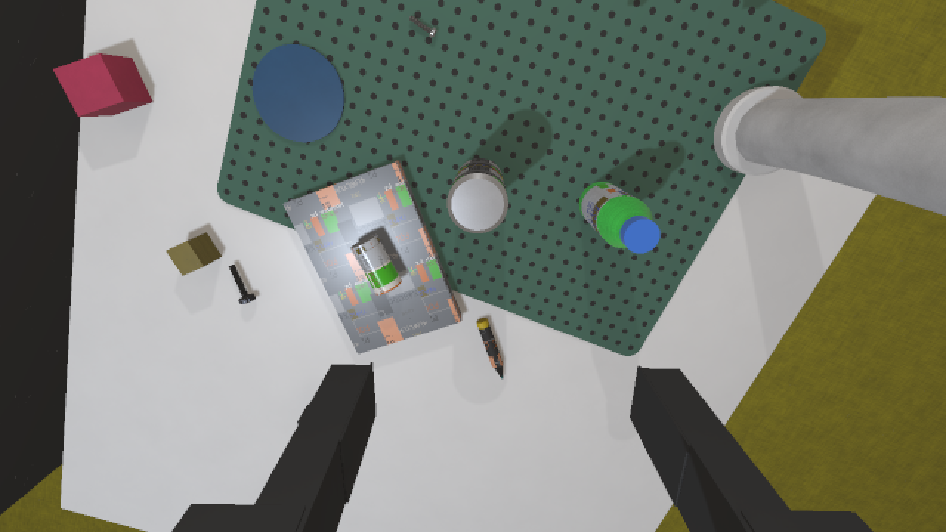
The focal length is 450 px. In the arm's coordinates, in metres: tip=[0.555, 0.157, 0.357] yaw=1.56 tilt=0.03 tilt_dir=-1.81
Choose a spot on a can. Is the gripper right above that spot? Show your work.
Can: pixel (478, 197)
Where the gripper would land: (491, 205)
Gap right in the picture ~ -0.012 m
Gap up in the picture ~ 0.006 m
Picture right, in the arm's axes = (cos(yaw), sin(yaw)) = (cos(1.56), sin(1.56)) = (0.011, 1.000)
Picture up, in the arm's axes = (-sin(yaw), cos(yaw)) = (-1.000, 0.011)
Move = gap right * picture right + gap up * picture up = -0.012 * (0.011, 1.000) + 0.006 * (-1.000, 0.011) = (-0.006, -0.012) m
Target = tip + move = (0.555, 0.157) + (-0.006, -0.012) = (0.549, 0.145) m
Distance to move = sqrt((-0.006)**2 + (-0.012)**2) = 0.013 m
Lined up (within 0.02 m)? 0.013 < 0.02, so yes
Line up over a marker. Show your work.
Marker: pixel (489, 345)
Where the gripper would land: (491, 205)
Gap right in the picture ~ 0.005 m
Gap up in the picture ~ -0.203 m
Picture right, in the arm's axes = (cos(yaw), sin(yaw)) = (cos(1.56), sin(1.56)) = (0.011, 1.000)
Picture up, in the arm's axes = (-sin(yaw), cos(yaw)) = (-1.000, 0.011)
Move = gap right * picture right + gap up * picture up = 0.005 * (0.011, 1.000) + (-0.203) * (-1.000, 0.011) = (0.203, 0.003) m
Target = tip + move = (0.555, 0.157) + (0.203, 0.003) = (0.758, 0.160) m
Distance to move = sqrt(0.203**2 + 0.003**2) = 0.203 m
Already lined up (within 0.02 m)? 0.203 >= 0.02, so no
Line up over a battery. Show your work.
Battery: pixel (376, 265)
Where the gripper would land: (491, 205)
Gap right in the picture ~ -0.124 m
Gap up in the picture ~ -0.086 m
Picture right, in the arm's axes = (cos(yaw), sin(yaw)) = (cos(1.56), sin(1.56)) = (0.011, 1.000)
Picture up, in the arm's axes = (-sin(yaw), cos(yaw)) = (-1.000, 0.011)
Move = gap right * picture right + gap up * picture up = -0.124 * (0.011, 1.000) + (-0.086) * (-1.000, 0.011) = (0.085, -0.125) m
Target = tip + move = (0.555, 0.157) + (0.085, -0.125) = (0.640, 0.032) m
Distance to move = sqrt(0.085**2 + (-0.125)**2) = 0.151 m
Already lined up (within 0.02 m)? 0.151 >= 0.02, so no
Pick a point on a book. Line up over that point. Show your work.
Book: pixel (402, 241)
Where the gripper would land: (491, 205)
Gap right in the picture ~ -0.099 m
Gap up in the picture ~ -0.068 m
Picture right, in the arm's axes = (cos(yaw), sin(yaw)) = (cos(1.56), sin(1.56)) = (0.011, 1.000)
Picture up, in the arm's axes = (-sin(yaw), cos(yaw)) = (-1.000, 0.011)
Move = gap right * picture right + gap up * picture up = -0.099 * (0.011, 1.000) + (-0.068) * (-1.000, 0.011) = (0.067, -0.100) m
Target = tip + move = (0.555, 0.157) + (0.067, -0.100) = (0.622, 0.057) m
Distance to move = sqrt(0.067**2 + (-0.100)**2) = 0.120 m
Already lined up (within 0.02 m)? 0.120 >= 0.02, so no
